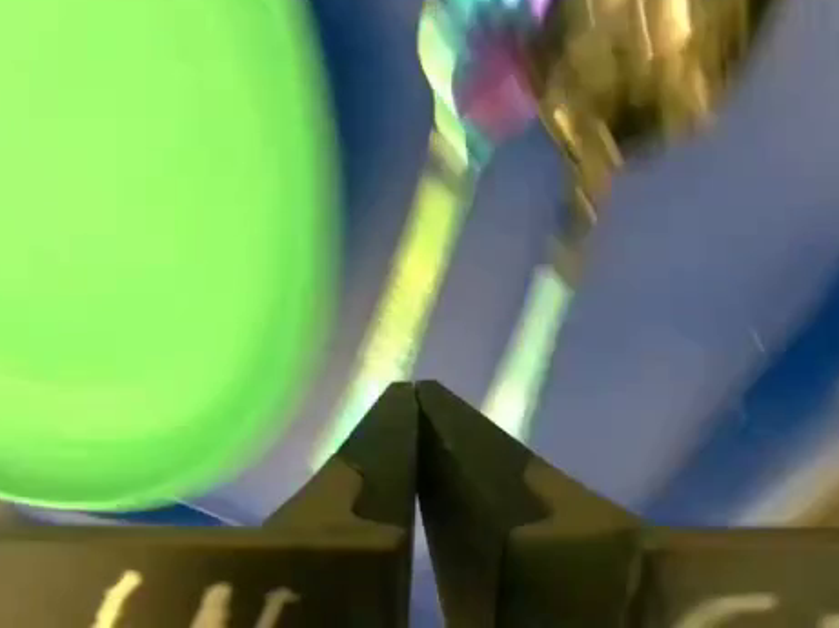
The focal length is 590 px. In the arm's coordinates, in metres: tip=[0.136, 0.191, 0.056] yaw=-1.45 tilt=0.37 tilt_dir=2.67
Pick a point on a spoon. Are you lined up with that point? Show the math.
Spoon: at (623, 64)
Going straight down, the gripper lands at: (441, 239)
Gap right in the image ≈ 0.033 m
Gap up in the image ≈ 0.046 m
Image right, in the arm's axes = (cos(yaw), sin(yaw)) = (cos(-1.45), sin(-1.45)) = (0.121, -0.993)
Image up, in the arm's axes = (-sin(yaw), cos(yaw)) = (0.993, 0.121)
Move = gap right * image right + gap up * image up = 0.033 * (0.121, -0.993) + 0.046 * (0.993, 0.121) = (0.050, -0.027) m
Target = tip + move = (0.136, 0.191) + (0.050, -0.027) = (0.186, 0.164) m
Length of the move = sqrt(0.050^2 + (-0.027)^2) = 0.057 m
Lined up (within 0.02 m)? 0.057 >= 0.02, so no
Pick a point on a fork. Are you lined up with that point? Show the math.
Fork: at (403, 301)
Going straight down, the gripper lands at: (441, 239)
Gap right in the image ≈ -0.009 m
Gap up in the image ≈ -0.021 m
Image right, in the arm's axes = (cos(yaw), sin(yaw)) = (cos(-1.45), sin(-1.45)) = (0.121, -0.993)
Image up, in the arm's axes = (-sin(yaw), cos(yaw)) = (0.993, 0.121)
Move = gap right * image right + gap up * image up = -0.009 * (0.121, -0.993) + (-0.021) * (0.993, 0.121) = (-0.022, 0.006) m
Target = tip + move = (0.136, 0.191) + (-0.022, 0.006) = (0.114, 0.197) m
Length of the move = sqrt((-0.022)^2 + 0.006^2) = 0.023 m
Lined up (within 0.02 m)? 0.023 >= 0.02, so no
